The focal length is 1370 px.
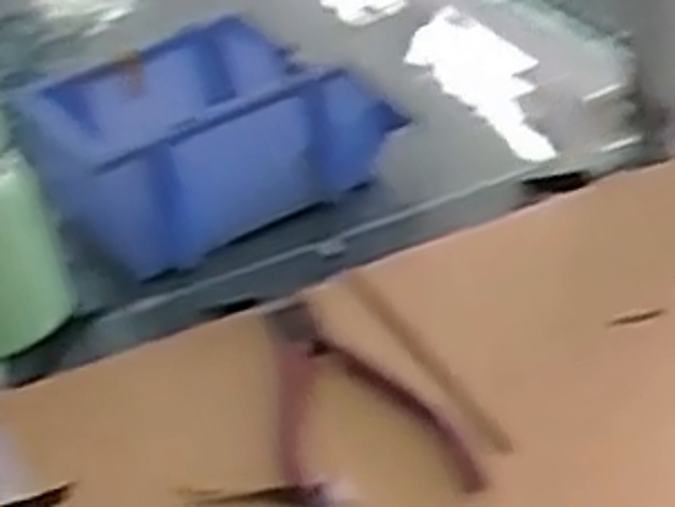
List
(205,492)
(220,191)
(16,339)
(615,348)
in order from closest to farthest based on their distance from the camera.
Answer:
(205,492) < (615,348) < (16,339) < (220,191)

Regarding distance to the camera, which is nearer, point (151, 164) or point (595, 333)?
point (595, 333)

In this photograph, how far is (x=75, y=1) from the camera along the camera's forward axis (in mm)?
1064

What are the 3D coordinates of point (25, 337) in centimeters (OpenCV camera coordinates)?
(-14.5, 3.9, 63.5)

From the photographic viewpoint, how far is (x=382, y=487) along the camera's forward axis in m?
0.505

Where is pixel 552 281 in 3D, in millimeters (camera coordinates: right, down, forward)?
(92, 12, 590)

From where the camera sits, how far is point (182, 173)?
0.675 m

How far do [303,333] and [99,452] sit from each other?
110mm

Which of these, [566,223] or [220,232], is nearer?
[566,223]

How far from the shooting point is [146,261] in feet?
2.299

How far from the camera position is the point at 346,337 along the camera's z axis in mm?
607

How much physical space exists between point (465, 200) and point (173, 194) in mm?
147

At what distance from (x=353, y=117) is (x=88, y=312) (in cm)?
16.7

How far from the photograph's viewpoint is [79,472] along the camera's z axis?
52.9 centimetres

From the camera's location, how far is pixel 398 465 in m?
0.514

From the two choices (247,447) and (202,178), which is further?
(202,178)

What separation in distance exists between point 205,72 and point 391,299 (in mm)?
214

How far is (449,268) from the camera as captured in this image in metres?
0.621

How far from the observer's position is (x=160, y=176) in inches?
26.35

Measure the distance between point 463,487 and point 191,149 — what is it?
246 millimetres

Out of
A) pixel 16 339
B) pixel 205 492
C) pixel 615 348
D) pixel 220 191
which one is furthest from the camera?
pixel 220 191

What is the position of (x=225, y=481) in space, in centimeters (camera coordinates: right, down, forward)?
(-4.3, 8.6, 51.7)

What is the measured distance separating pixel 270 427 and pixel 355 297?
0.336 ft
